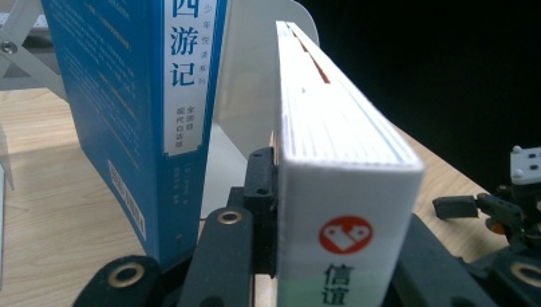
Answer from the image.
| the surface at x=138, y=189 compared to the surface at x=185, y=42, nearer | the surface at x=185, y=42 |
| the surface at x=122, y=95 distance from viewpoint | 141 mm |
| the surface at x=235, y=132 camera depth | 336 mm |
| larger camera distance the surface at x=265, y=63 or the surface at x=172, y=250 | the surface at x=265, y=63 |
